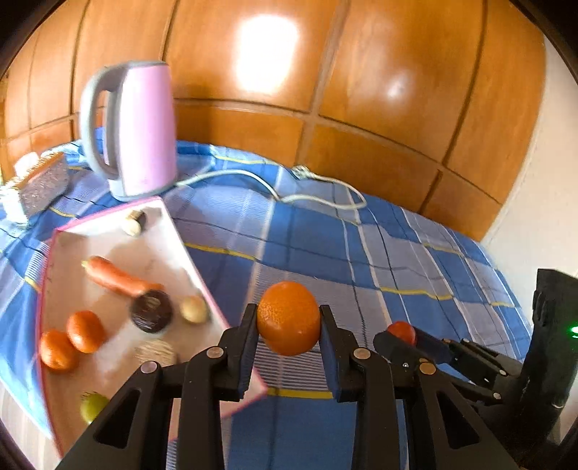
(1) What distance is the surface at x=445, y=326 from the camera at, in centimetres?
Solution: 25.8cm.
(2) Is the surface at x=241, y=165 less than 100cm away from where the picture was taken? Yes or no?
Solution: Yes.
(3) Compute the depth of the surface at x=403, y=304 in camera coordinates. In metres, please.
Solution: 0.281m.
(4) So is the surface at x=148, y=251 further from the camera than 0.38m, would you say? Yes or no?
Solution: No.
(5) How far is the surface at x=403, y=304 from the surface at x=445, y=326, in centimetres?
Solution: 8.4cm.
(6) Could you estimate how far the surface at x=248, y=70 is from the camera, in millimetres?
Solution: 357mm.
